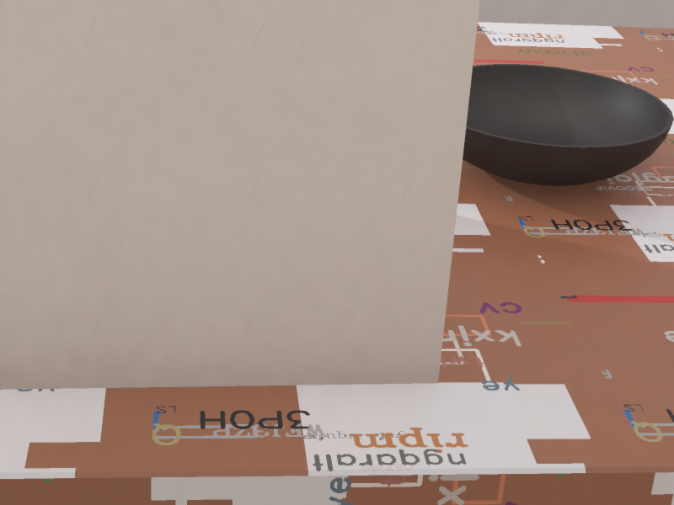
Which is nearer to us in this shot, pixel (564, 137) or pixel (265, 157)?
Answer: Pixel (265, 157), I think.
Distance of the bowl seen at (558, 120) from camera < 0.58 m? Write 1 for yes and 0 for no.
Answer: 0
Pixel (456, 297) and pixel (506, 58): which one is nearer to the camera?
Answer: It's pixel (456, 297).
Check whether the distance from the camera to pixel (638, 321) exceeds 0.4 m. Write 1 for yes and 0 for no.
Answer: 1
